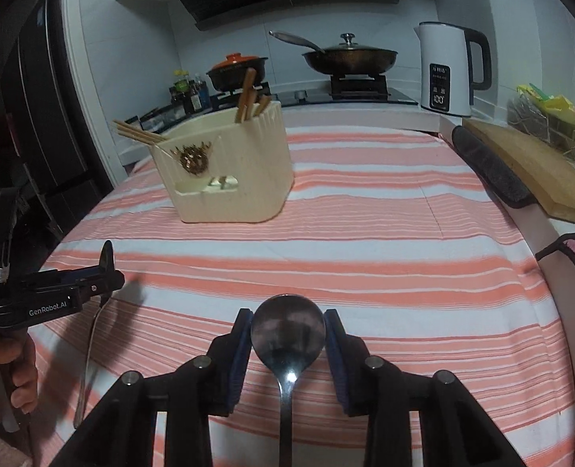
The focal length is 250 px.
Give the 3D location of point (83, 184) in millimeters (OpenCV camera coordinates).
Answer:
(-904, -239, 788)

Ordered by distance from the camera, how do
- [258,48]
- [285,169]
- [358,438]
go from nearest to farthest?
[358,438] < [285,169] < [258,48]

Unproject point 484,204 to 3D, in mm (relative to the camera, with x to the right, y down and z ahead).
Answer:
(264, -44, 250)

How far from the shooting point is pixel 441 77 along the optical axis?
401 millimetres

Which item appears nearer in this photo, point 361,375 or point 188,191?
point 361,375

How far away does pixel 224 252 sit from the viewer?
0.891 feet

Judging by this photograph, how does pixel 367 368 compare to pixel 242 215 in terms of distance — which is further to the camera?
pixel 242 215

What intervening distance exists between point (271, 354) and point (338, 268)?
0.475 feet

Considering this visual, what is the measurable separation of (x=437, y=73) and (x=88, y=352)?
0.794m

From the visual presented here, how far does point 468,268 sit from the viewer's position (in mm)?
186

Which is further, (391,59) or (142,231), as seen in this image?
(391,59)

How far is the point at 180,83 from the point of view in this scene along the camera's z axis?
93.8 centimetres

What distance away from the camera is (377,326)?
171 millimetres

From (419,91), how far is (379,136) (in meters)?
0.646

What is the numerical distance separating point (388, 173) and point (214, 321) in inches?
12.50

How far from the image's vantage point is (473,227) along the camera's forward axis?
218mm

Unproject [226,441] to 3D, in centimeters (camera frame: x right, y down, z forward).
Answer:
(-4.2, 13.9, 11.7)

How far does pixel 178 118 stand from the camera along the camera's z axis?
92.6 cm

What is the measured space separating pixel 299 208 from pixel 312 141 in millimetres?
258

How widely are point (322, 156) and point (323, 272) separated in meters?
0.275

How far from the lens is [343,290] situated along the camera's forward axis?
0.668ft

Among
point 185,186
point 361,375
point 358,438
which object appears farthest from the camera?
point 185,186

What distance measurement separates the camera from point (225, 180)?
0.275 metres
